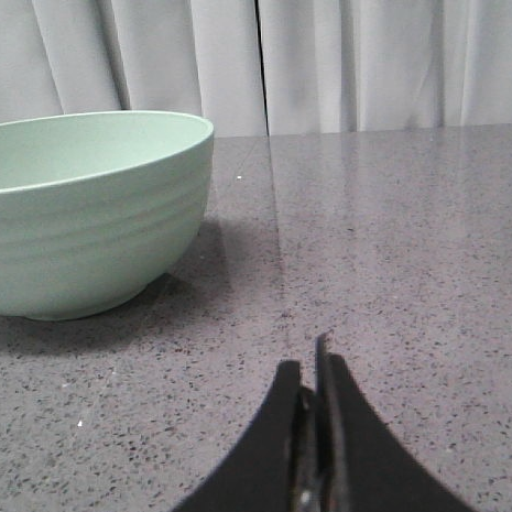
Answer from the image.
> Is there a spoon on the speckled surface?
No, there is no spoon visible on the surface.
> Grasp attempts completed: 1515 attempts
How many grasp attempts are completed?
1515 grasp attempts have been completed.
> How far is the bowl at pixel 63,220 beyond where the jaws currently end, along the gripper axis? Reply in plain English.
For the fingertips to be even with the bowl at pixel 63,220, the arm must advance 140 mm.
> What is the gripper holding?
The gripper isn't visibly holding anything.
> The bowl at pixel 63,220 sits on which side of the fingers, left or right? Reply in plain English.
To reach the bowl at pixel 63,220, the hand has to go left.
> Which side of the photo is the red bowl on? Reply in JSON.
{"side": "left", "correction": "the bowl is pale green, not red"}
